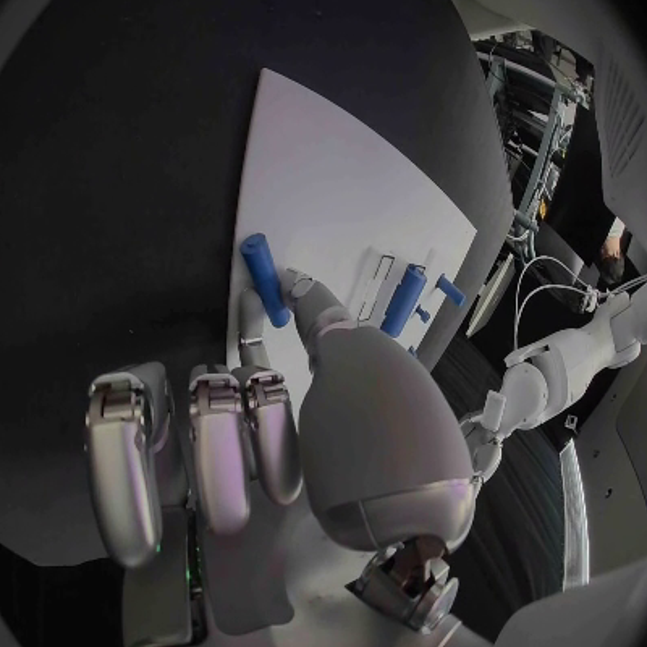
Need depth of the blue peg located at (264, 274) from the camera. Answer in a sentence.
From the viewpoint of this photo, the blue peg located at (264, 274) is 114 mm away.
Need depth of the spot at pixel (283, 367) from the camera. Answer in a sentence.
From the viewpoint of this photo, the spot at pixel (283, 367) is 184 mm away.
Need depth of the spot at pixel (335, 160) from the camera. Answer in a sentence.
From the viewpoint of this photo, the spot at pixel (335, 160) is 117 mm away.
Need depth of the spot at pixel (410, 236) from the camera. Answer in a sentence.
From the viewpoint of this photo, the spot at pixel (410, 236) is 202 mm away.
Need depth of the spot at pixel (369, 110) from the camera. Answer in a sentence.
From the viewpoint of this photo, the spot at pixel (369, 110) is 113 mm away.
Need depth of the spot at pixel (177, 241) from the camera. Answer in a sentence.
From the viewpoint of this photo, the spot at pixel (177, 241) is 87 mm away.
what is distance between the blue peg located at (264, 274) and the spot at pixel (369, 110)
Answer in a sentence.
The distance from the blue peg located at (264, 274) to the spot at pixel (369, 110) is 107 mm.
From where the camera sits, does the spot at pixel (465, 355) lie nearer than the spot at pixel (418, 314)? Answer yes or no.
no
